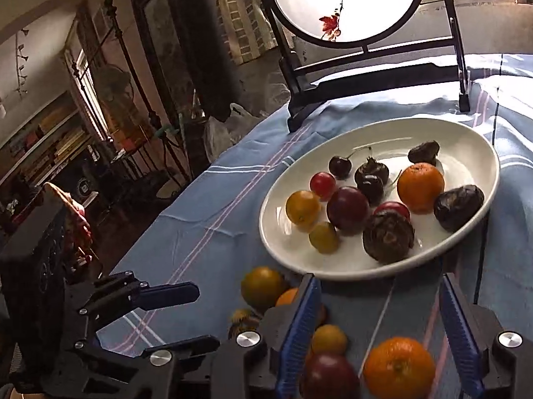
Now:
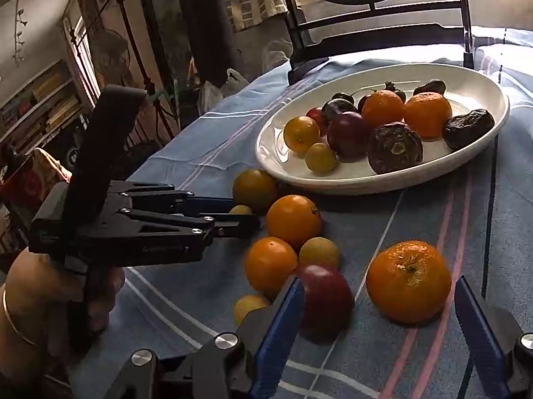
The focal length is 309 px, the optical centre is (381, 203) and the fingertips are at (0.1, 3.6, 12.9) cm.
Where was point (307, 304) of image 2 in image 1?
[319, 388]
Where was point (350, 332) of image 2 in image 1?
out of view
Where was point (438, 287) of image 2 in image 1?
[423, 381]
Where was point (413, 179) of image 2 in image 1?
[404, 267]
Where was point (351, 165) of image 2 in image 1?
[351, 239]
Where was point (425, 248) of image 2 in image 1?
[412, 348]
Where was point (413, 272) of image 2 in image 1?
[401, 372]
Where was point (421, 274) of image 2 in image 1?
[408, 372]
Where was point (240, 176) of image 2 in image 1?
[247, 276]
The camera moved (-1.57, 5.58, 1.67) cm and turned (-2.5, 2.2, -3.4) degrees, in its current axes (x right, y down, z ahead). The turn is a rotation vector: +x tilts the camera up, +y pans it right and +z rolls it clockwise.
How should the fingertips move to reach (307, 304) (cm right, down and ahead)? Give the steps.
Match in image 1: (319, 388)
Lens distortion: too large to triangulate
Depth by eye ≈ 14.2 cm
Right of the camera ≈ -3.6 cm
Down from the camera ≈ 4.9 cm
From the fingertips = (right, down, depth) - fingertips = (-3.6, 4.9, 14.2) - (0.1, 3.6, 12.9) = (-3.7, 1.3, 1.3) cm
Between the fingers? maybe
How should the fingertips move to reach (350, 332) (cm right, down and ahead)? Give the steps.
Match in image 1: out of view, so can't triangulate
Depth by eye ≈ 15.5 cm
Right of the camera ≈ -1.6 cm
Down from the camera ≈ 6.9 cm
From the fingertips = (right, down, depth) - fingertips = (-1.6, 6.9, 15.5) - (0.1, 3.6, 12.9) = (-1.7, 3.3, 2.6) cm
Between the fingers? no
